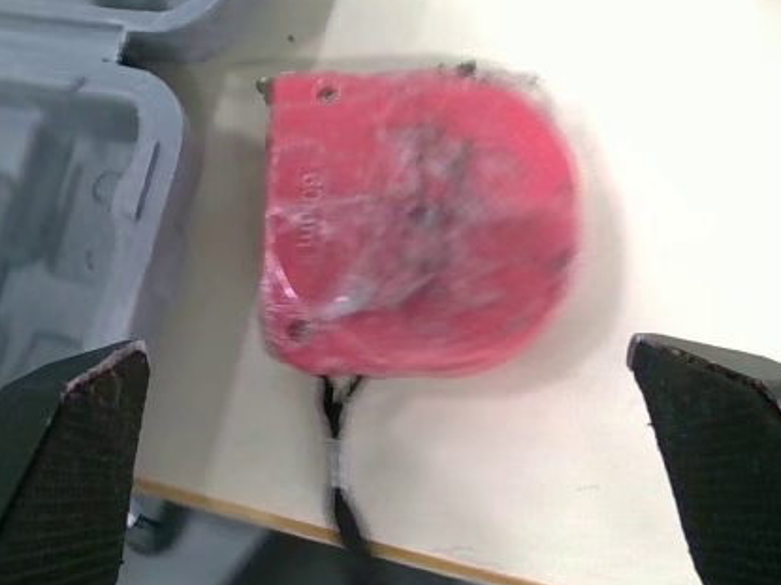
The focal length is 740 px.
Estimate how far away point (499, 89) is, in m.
0.150
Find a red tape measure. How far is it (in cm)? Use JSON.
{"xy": [418, 219], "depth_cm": 14.6}
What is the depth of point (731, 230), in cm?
16.0
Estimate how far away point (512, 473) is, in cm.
15.7
